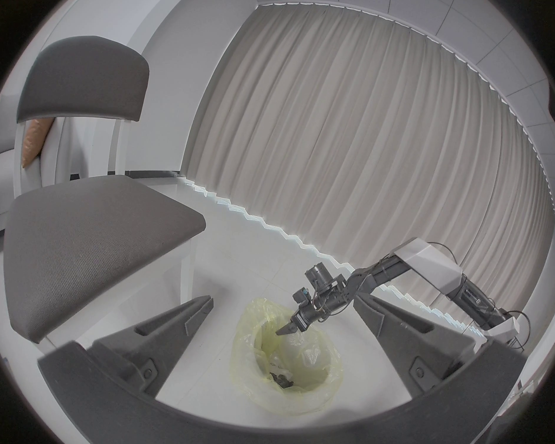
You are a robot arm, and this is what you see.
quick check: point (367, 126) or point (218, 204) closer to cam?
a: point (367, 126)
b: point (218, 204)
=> a
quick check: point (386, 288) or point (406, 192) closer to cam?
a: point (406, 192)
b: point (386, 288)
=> a
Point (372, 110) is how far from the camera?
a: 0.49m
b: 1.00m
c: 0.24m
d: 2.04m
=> b
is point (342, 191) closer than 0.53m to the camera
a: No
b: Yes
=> a
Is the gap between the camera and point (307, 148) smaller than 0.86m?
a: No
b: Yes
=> a
